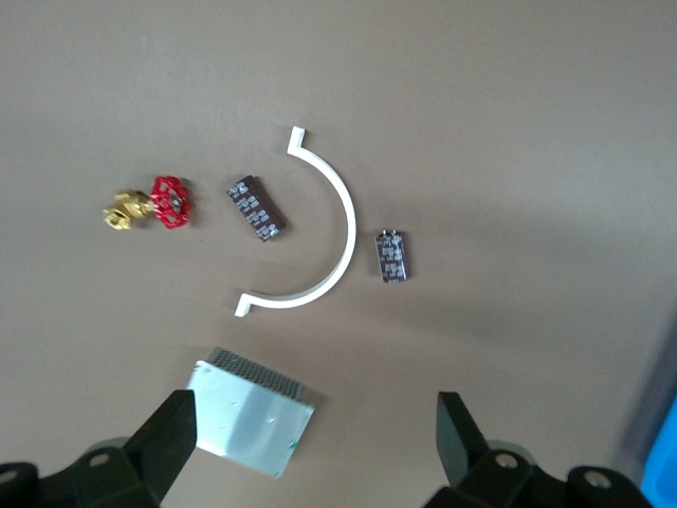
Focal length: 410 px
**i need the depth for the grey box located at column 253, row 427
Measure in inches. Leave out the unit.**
17.1

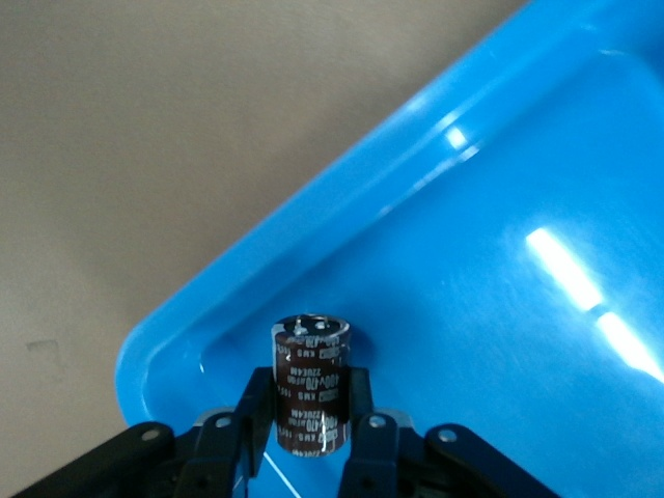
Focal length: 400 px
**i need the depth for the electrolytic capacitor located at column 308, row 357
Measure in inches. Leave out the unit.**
5.4

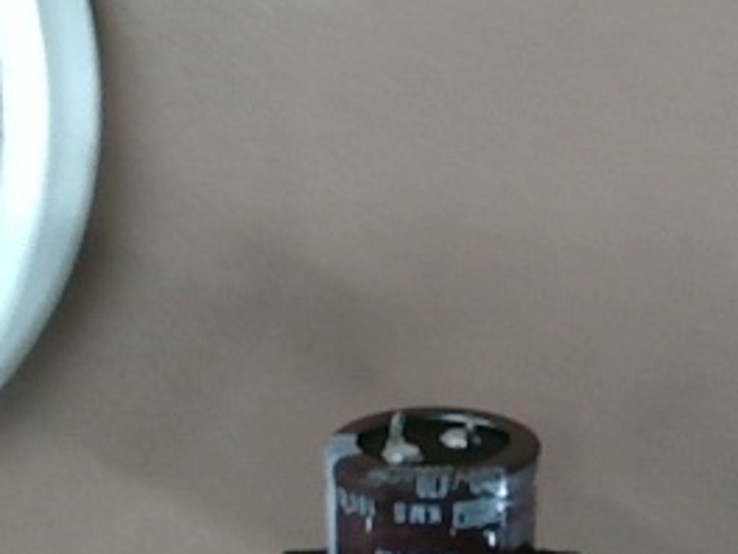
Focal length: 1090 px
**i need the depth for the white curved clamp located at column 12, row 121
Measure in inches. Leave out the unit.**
6.9

